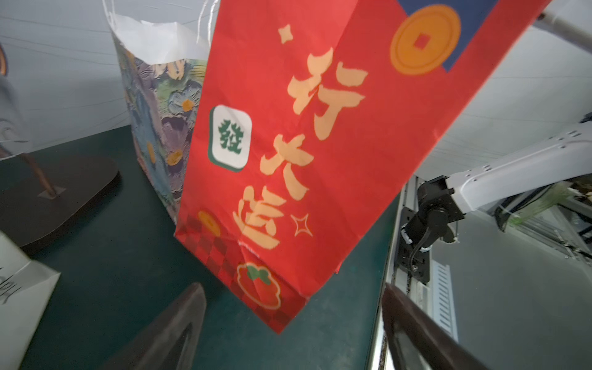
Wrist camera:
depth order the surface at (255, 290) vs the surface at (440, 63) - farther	surface at (255, 290)
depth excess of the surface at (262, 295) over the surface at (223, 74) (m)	0.024
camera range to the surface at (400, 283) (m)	0.406
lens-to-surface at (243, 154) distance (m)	0.117
